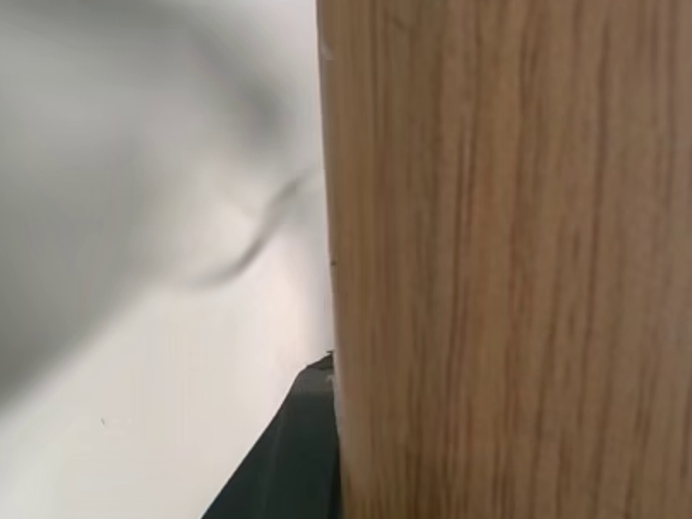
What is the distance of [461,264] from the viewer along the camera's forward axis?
55 millimetres

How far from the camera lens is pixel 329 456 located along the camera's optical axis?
0.070 meters

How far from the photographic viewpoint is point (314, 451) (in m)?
0.071

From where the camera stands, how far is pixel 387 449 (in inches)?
2.25

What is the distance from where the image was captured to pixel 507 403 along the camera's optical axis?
5.5cm

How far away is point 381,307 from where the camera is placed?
0.187 ft

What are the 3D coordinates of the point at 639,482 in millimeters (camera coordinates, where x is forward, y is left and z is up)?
(54, -25, -19)

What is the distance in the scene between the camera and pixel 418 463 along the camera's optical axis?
0.184ft

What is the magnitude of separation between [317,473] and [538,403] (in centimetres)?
2.6

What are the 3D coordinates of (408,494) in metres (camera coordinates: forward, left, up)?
(0.057, -0.005, -0.020)

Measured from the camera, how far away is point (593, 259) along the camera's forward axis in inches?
2.11

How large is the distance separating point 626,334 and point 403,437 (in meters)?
0.021

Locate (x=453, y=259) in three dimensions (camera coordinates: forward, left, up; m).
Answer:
(0.055, -0.009, 0.000)

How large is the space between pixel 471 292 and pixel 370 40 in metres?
0.022

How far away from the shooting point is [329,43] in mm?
59
